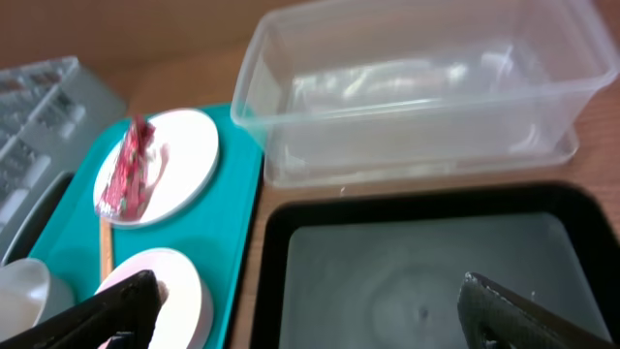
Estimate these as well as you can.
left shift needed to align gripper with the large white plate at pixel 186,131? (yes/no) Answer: Yes.
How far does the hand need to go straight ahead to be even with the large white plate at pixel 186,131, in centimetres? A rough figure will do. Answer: 37 centimetres.
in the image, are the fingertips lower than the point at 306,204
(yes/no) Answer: Yes.
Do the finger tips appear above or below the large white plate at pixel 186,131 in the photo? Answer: Below.
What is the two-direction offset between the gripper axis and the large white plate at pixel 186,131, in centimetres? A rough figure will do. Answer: 18 centimetres left, 6 centimetres down.
